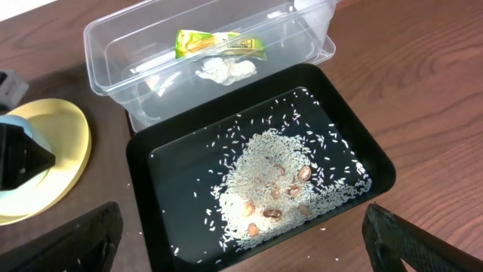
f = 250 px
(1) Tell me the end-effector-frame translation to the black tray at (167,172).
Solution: 3.8 in to the left, 4.2 in down and 7.8 in forward
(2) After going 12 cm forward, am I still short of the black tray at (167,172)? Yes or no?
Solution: yes
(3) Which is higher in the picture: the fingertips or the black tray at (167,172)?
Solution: the black tray at (167,172)
